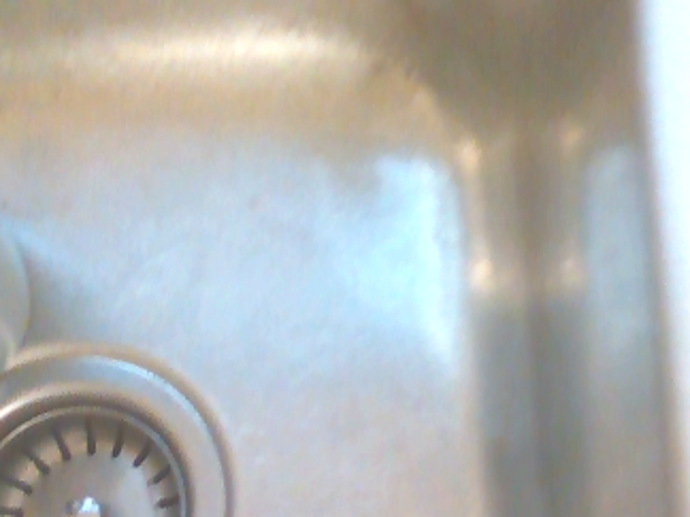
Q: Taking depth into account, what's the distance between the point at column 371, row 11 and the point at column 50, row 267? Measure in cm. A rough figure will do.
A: approx. 15 cm
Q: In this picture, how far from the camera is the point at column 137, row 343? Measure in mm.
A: approx. 471 mm
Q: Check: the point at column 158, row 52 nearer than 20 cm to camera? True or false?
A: false
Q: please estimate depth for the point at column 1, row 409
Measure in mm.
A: approx. 472 mm
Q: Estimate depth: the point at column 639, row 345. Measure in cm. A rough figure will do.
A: approx. 29 cm
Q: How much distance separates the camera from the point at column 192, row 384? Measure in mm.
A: approx. 467 mm
